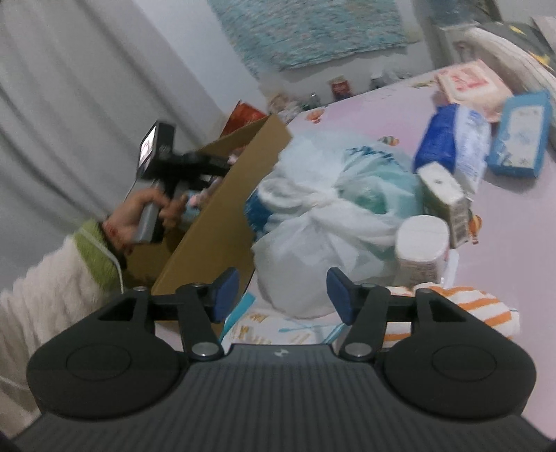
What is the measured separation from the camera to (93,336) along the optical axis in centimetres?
5.0

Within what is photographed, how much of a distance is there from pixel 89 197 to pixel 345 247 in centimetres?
157.0

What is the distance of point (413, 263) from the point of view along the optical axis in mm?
198

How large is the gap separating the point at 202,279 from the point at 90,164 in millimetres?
1410

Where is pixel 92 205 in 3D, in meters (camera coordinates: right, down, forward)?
(-1.123, -0.044, 1.261)

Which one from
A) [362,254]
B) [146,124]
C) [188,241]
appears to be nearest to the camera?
[362,254]

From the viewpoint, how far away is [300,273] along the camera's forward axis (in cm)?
26.6

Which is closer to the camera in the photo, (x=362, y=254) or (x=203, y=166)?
(x=362, y=254)

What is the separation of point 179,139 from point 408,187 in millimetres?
1672

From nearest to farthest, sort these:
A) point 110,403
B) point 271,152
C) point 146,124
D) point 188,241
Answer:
point 110,403 < point 188,241 < point 271,152 < point 146,124

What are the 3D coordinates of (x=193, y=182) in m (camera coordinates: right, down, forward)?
(-0.144, -0.050, 0.411)

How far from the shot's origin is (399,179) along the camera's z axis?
259 millimetres

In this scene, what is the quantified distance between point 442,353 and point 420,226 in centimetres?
18.7

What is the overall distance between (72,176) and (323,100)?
1.82m

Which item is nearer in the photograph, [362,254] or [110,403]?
[110,403]

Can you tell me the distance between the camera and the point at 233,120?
66.83 inches

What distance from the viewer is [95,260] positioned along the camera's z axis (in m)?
0.31

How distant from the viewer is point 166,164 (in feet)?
1.16

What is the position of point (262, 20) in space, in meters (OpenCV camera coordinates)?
(-0.143, -1.454, 1.576)

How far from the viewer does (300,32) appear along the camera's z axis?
155.8 centimetres

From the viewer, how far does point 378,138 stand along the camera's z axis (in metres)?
0.45

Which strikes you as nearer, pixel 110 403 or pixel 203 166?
pixel 110 403

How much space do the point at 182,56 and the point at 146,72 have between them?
0.882 ft
